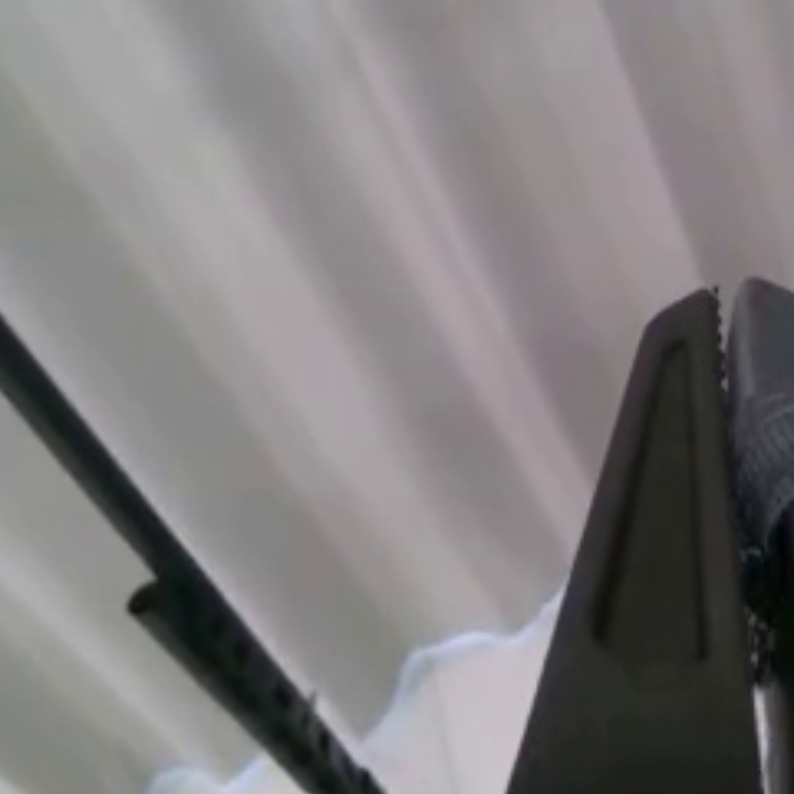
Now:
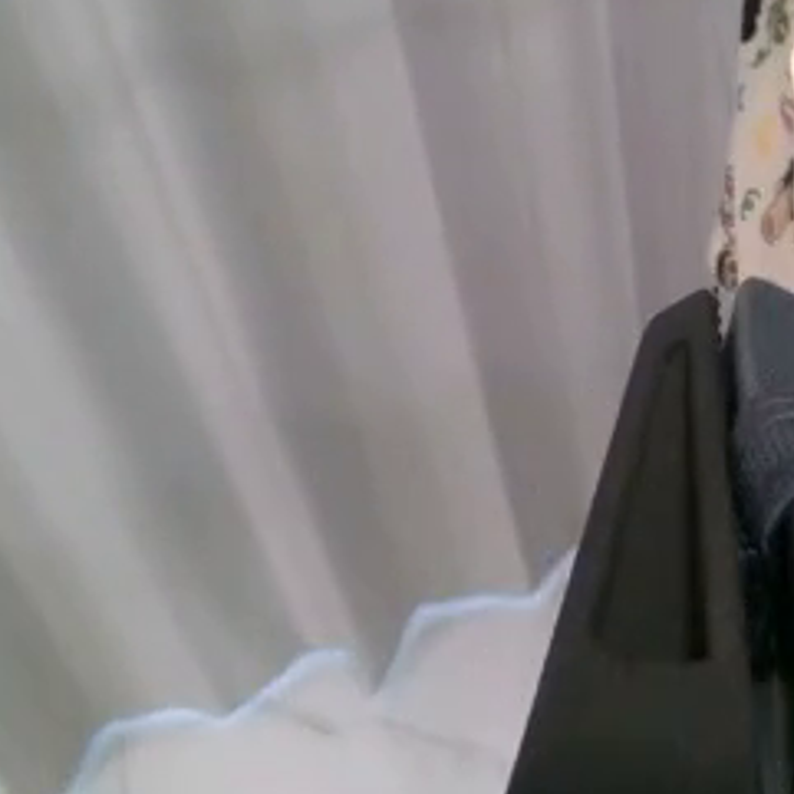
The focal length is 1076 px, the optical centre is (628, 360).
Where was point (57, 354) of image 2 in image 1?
[322, 308]
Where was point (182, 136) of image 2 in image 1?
[400, 87]
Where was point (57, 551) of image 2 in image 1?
[348, 491]
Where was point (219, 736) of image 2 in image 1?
[511, 653]
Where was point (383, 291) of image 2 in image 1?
[601, 209]
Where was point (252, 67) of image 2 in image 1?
[451, 9]
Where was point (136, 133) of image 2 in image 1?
[359, 90]
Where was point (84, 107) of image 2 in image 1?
[311, 74]
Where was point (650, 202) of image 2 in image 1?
out of view
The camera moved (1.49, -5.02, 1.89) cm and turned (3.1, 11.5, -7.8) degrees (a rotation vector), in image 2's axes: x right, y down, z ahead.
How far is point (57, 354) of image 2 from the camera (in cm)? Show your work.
Match in image 1: (322, 308)
Lens distortion: small
Corrected for the turn = (322, 308) rotated by (-3.1, -11.5, 7.8) degrees = (80, 305)
Shift in y = 305 - 354 = -49 px
Pixels from centre = 305 - 360 = -55 px
Depth = (focal length × move down - pixels from centre × move ahead) / shift = (1076 × (-5.02) - (-55) × 1.89) / (-49) = (-5401.52 - (-103.95)) / (-49) = -5297.57 / (-49) = 108.1 cm
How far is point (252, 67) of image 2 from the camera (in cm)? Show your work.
Match in image 1: (451, 9)
Lens distortion: small
Corrected for the turn = (451, 9) rotated by (-3.1, -11.5, 7.8) degrees = (273, 20)
Shift in y = 20 - 67 = -47 px
Pixels from centre = 20 - 360 = -340 px
Depth = (focal length × move down - pixels from centre × move ahead) / shift = (1076 × (-5.02) - (-340) × 1.89) / (-47) = (-5401.52 - (-642.6)) / (-47) = -4758.92 / (-47) = 101.3 cm
